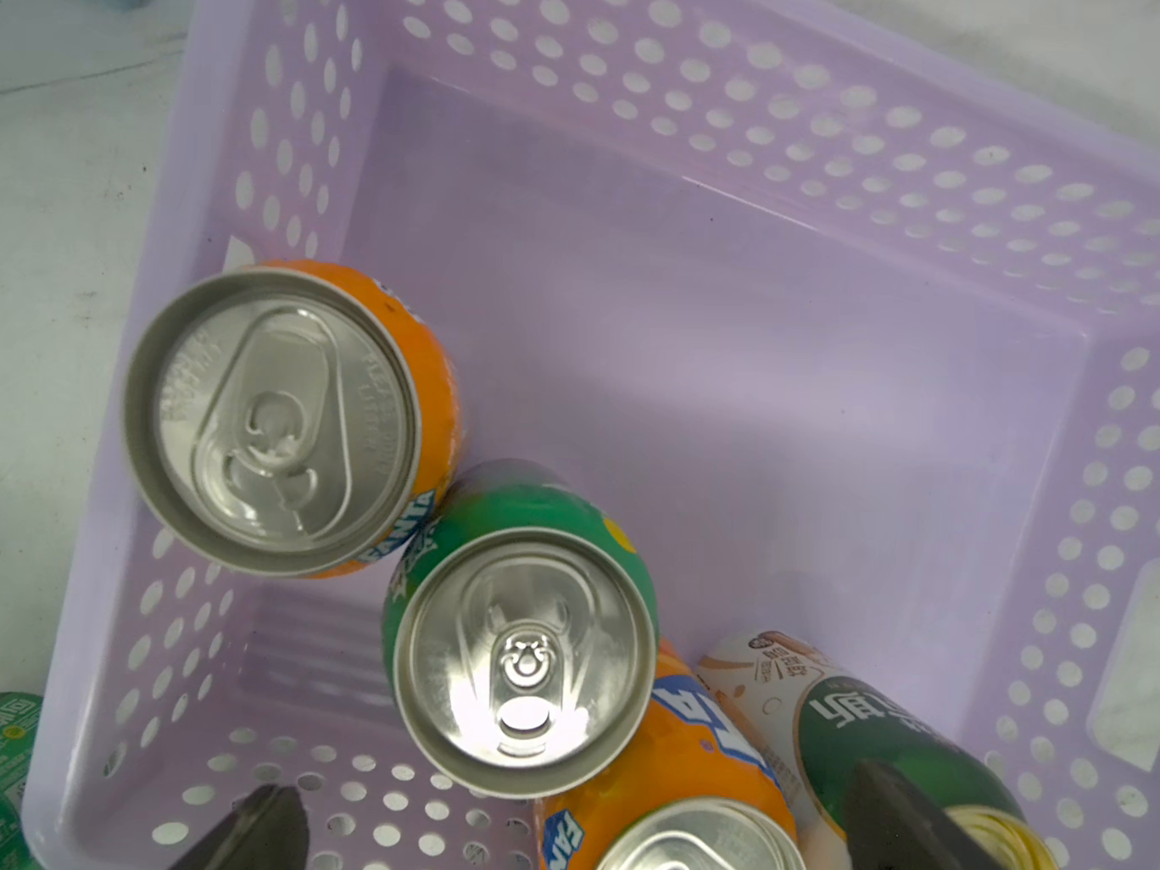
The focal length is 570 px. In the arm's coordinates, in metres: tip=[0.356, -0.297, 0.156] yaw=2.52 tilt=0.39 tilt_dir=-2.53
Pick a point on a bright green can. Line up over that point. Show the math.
Bright green can: at (522, 624)
Going straight down, the gripper lands at: (526, 726)
Error right in the image ≈ -0.001 m
Error up in the image ≈ 0.020 m
Image right, in the arm's axes = (cos(yaw), sin(yaw)) = (cos(2.52), sin(2.52)) = (-0.813, 0.582)
Image up, in the arm's axes = (-sin(yaw), cos(yaw)) = (-0.582, -0.813)
Move = error right · image right + error up · image up = -0.001 · (-0.813, 0.582) + 0.020 · (-0.582, -0.813) = (-0.011, -0.017) m
Target = tip + move = (0.356, -0.297) + (-0.011, -0.017) = (0.345, -0.314) m
Length of the move = √((-0.011)² + (-0.017)²) = 0.02025 m
Lined up already (within 0.02 m)? 0.02025 ≥ 0.02, so no
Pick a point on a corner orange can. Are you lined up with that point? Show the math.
Corner orange can: at (290, 387)
Going straight down, the gripper lands at: (526, 726)
Error right in the image ≈ -0.044 m
Error up in the image ≈ 0.065 m
Image right, in the arm's axes = (cos(yaw), sin(yaw)) = (cos(2.52), sin(2.52)) = (-0.813, 0.582)
Image up, in the arm's axes = (-sin(yaw), cos(yaw)) = (-0.582, -0.813)
Move = error right · image right + error up · image up = -0.044 · (-0.813, 0.582) + 0.065 · (-0.582, -0.813) = (-0.002, -0.078) m
Target = tip + move = (0.356, -0.297) + (-0.002, -0.078) = (0.354, -0.375) m
Length of the move = √((-0.002)² + (-0.078)²) = 0.078 m
Lined up (within 0.02 m)? 0.078 ≥ 0.02, so no
